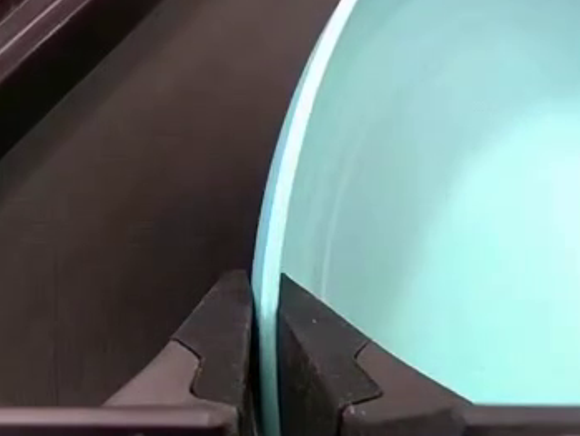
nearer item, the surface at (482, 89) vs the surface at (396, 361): The surface at (396, 361)
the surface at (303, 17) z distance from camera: 24.5cm
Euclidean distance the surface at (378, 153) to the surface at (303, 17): 13.3cm
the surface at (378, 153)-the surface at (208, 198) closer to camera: The surface at (378, 153)
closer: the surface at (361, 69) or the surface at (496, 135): The surface at (361, 69)
